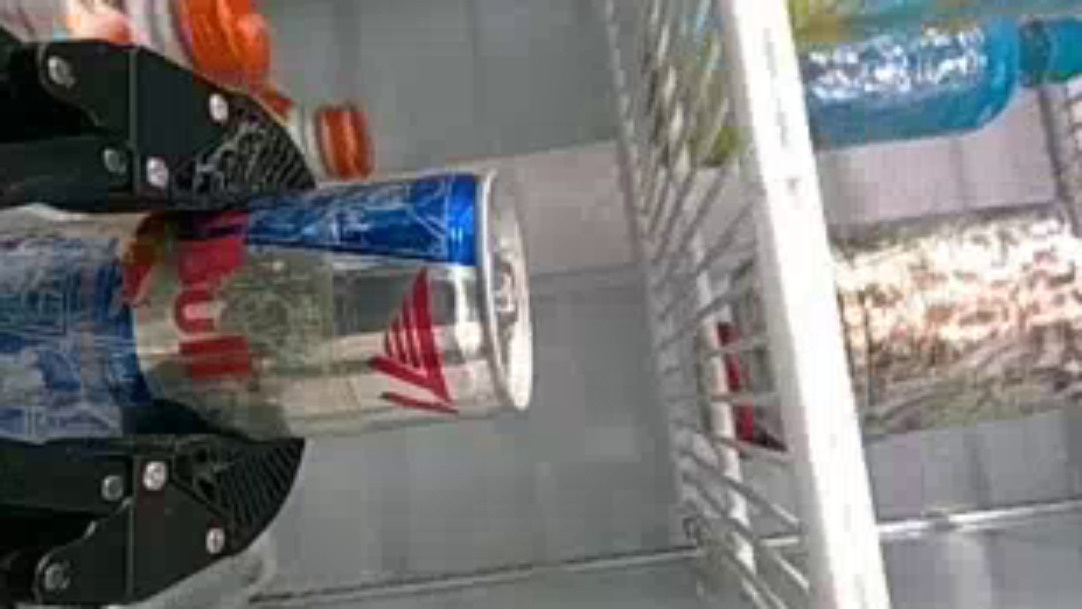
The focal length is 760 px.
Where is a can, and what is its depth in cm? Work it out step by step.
Location: (309, 313)
Endpoints: (208, 213), (234, 432)
Span in pixels = sqrt((234 - 208)^2 + (432 - 213)^2) = 221 px
Physical span: about 4.3 cm
Distance = focal length * physical span / span in pixels = 760 * 4.3 / 221 = 14.8 cm
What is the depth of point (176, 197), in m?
0.140
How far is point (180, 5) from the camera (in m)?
0.242
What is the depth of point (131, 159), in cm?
12.7
